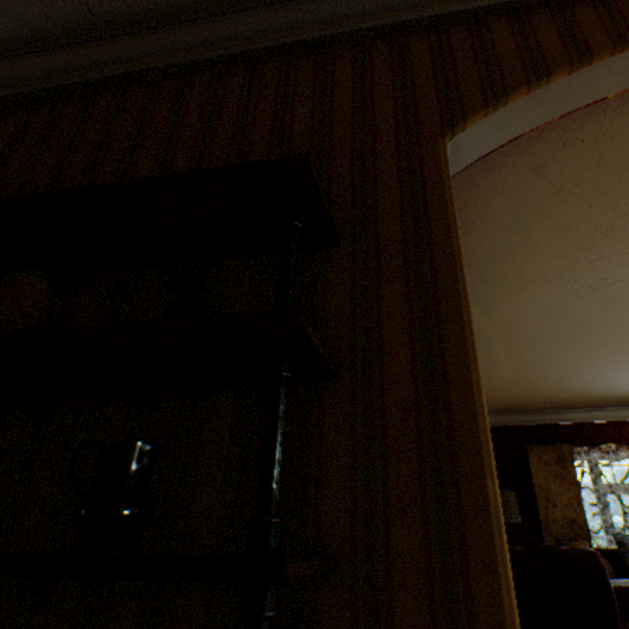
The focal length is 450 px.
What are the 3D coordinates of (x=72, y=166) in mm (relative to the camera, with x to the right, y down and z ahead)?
(-1009, -631, 1939)

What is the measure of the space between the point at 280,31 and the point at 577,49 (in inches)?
48.7

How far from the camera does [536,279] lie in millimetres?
4000

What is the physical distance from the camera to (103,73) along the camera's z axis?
2152mm

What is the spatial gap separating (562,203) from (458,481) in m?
2.76

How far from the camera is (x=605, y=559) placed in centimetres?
633

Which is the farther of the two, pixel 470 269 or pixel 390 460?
pixel 470 269

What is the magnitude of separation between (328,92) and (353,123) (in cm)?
23

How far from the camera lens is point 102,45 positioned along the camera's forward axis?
217cm

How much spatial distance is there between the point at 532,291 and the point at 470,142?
3.06 meters

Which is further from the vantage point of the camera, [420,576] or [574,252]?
[574,252]

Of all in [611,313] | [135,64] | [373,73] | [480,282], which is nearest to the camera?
[373,73]

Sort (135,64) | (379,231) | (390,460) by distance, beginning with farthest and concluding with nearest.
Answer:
1. (135,64)
2. (379,231)
3. (390,460)

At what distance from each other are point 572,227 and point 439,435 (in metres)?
2.95

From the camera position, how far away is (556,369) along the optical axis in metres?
6.09

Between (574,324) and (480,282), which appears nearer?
(480,282)

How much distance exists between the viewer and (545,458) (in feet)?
25.1

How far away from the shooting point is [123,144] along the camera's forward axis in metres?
1.93

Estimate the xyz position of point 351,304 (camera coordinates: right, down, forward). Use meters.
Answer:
(0.11, -0.03, 1.31)

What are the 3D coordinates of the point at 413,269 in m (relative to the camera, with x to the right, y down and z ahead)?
(0.30, -0.14, 1.30)

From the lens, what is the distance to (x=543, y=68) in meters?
1.53

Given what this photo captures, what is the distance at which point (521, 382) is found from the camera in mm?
6613

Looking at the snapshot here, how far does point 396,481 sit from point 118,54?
2272mm
